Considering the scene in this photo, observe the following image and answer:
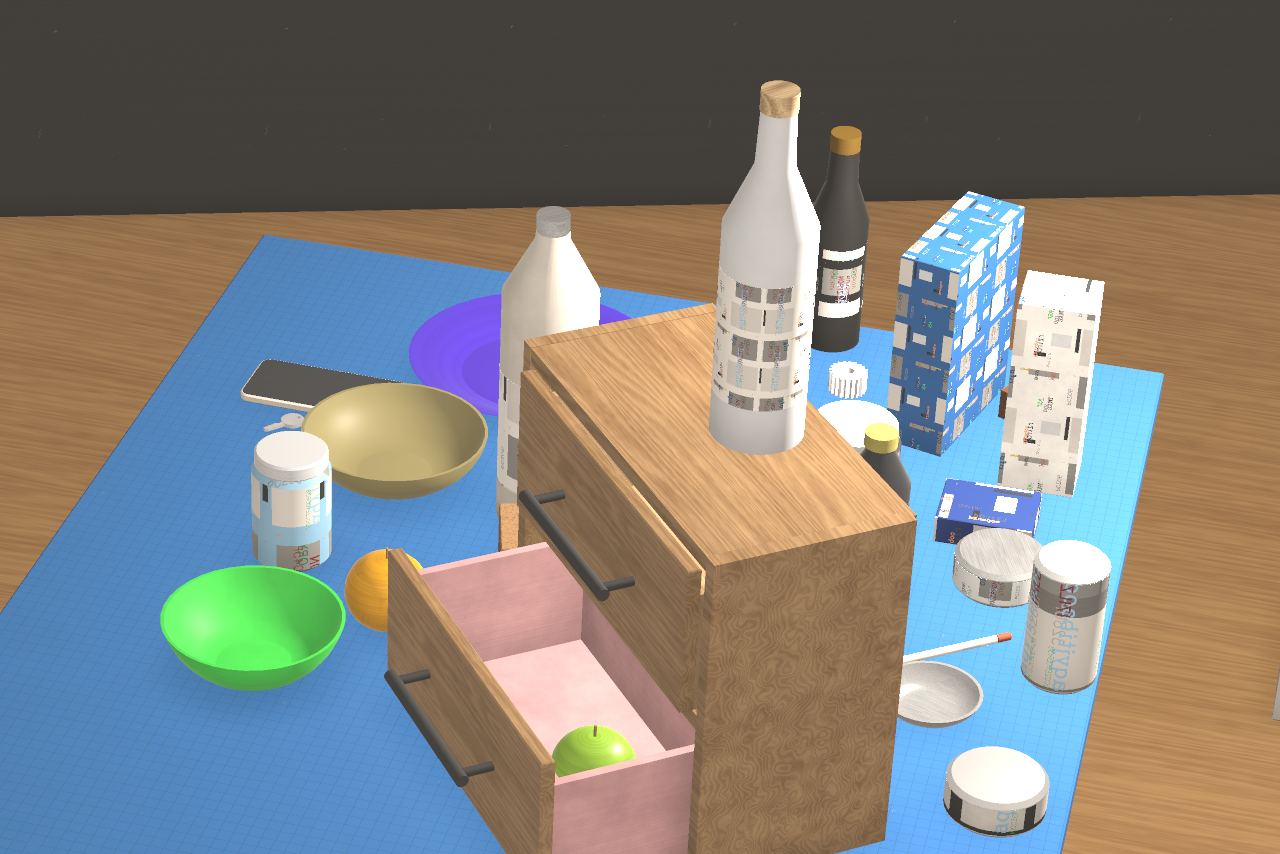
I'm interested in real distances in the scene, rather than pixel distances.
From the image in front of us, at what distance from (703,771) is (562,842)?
123 millimetres

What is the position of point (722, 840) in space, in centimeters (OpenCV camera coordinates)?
(6.5, 32.7, 280.0)

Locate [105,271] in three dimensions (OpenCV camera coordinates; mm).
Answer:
(-824, -240, 5455)

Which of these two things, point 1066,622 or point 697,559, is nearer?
point 697,559

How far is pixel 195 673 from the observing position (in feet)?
9.957

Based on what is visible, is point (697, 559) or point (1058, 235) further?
point (1058, 235)

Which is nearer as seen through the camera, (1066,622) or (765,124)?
(765,124)

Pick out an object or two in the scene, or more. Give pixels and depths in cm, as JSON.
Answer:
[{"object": "pen", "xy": [957, 647], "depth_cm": 310.7}, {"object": "gear", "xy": [847, 379], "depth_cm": 346.2}]

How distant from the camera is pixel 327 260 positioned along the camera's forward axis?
12.015 ft

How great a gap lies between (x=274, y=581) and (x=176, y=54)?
2.524 metres

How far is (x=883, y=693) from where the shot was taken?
2.795 m

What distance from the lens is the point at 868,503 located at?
2.735 metres

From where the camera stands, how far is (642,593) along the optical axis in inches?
108.72

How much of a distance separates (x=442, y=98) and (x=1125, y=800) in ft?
5.796

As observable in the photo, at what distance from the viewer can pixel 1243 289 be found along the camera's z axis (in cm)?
556.5

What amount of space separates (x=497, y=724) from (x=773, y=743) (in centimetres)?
21.7

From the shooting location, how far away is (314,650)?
304.9cm

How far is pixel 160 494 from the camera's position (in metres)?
3.271
